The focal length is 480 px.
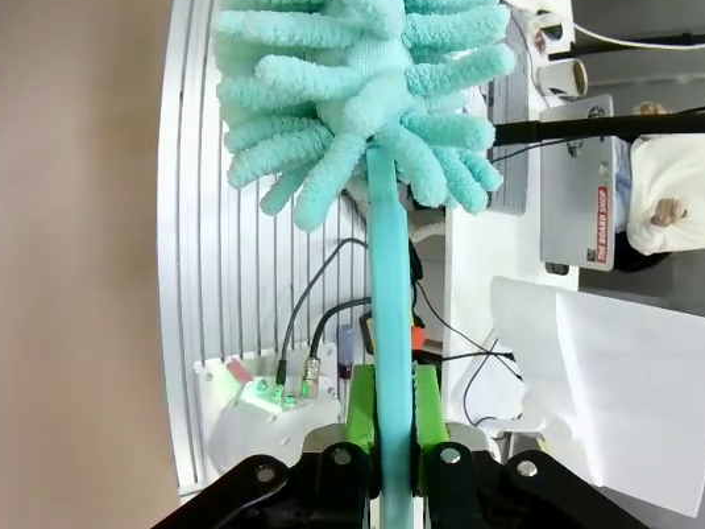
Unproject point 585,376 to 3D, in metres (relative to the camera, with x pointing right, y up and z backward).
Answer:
(0.360, -0.174, -0.667)

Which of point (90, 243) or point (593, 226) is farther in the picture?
point (593, 226)

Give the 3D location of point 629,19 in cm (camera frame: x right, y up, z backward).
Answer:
(141.9, 126.8, -194.5)

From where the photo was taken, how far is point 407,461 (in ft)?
0.37

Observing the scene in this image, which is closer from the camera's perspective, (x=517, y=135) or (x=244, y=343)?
(x=517, y=135)

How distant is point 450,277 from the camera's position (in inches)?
31.94

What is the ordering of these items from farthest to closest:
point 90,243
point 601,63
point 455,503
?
point 601,63, point 90,243, point 455,503

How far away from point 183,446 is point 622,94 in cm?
242.3

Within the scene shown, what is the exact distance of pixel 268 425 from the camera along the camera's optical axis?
0.58 m

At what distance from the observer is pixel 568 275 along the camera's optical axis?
110.7 centimetres

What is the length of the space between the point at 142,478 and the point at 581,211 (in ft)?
2.88

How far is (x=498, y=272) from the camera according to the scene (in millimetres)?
902

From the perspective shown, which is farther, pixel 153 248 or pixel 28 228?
pixel 153 248

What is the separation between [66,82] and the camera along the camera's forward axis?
0.36 meters

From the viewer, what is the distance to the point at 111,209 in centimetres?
39.9

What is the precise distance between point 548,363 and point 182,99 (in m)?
0.65

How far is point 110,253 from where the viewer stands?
0.40 metres

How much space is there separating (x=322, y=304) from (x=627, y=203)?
119.7cm

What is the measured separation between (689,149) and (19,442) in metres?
1.80

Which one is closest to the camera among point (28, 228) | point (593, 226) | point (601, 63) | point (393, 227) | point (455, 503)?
point (455, 503)

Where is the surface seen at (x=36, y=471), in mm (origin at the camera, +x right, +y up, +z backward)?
(-301, -195, -353)

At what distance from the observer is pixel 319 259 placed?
0.74 m

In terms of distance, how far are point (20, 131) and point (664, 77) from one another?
250.7 centimetres
